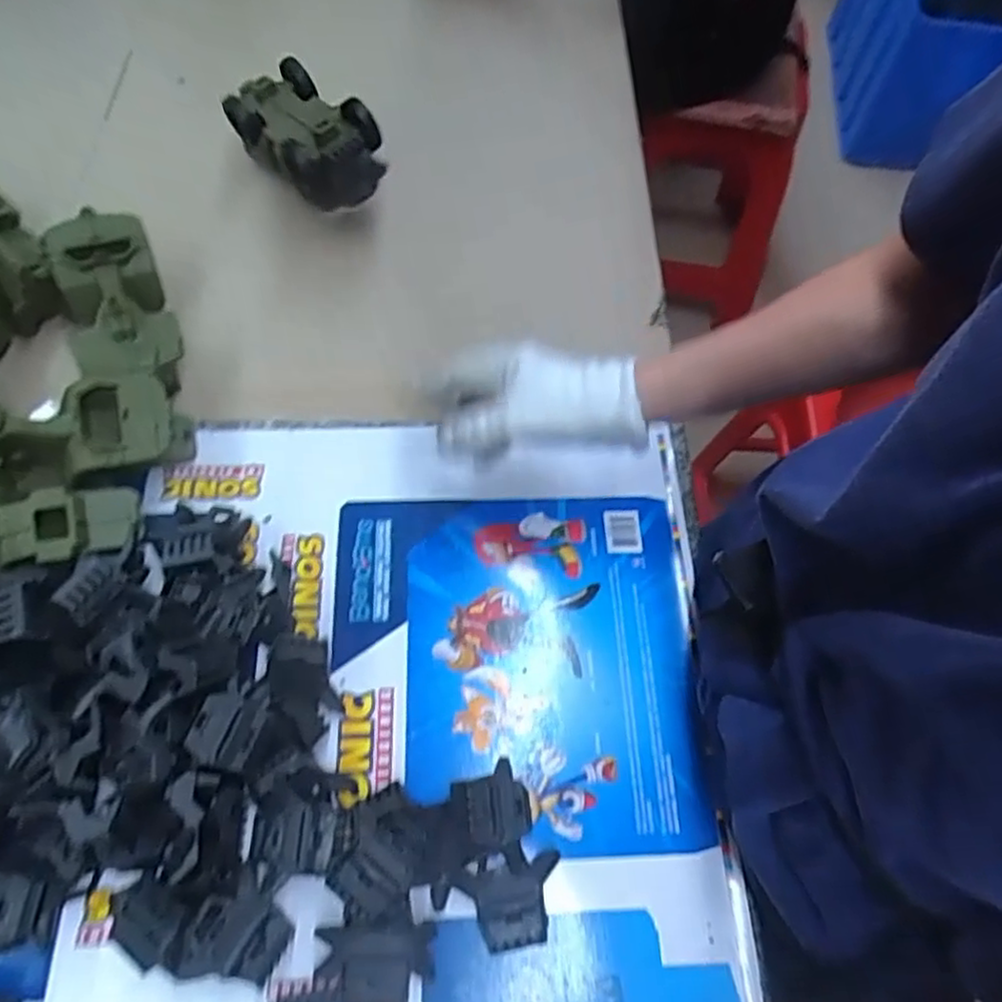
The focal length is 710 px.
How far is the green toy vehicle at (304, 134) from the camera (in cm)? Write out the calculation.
Edge pixels: (239, 86), (375, 193)
Physical size ≈ 15.8 cm
Size in pixels = sqrt((375 - 239)^2 + (193 - 86)^2) = 173 px
Depth = focal length * physical size / size in pixels = 710 * 15.8 / 173 = 64.8 cm
